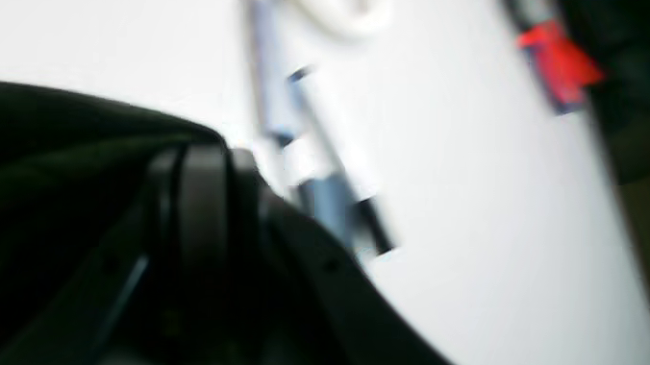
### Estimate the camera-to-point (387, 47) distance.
About 49.2 centimeters.

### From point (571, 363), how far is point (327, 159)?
33.4 centimeters

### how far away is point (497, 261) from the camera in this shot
50.1 centimeters, roughly.

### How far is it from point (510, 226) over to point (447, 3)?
I get 24.5 centimeters.

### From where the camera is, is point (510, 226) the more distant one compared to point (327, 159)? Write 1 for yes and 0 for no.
1

